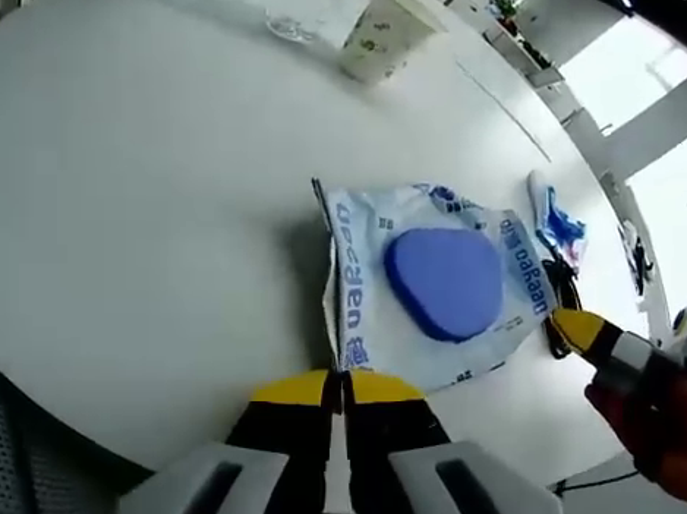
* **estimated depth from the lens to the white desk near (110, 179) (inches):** 4.3
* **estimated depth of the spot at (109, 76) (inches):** 4.7
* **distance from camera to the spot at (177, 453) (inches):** 3.6
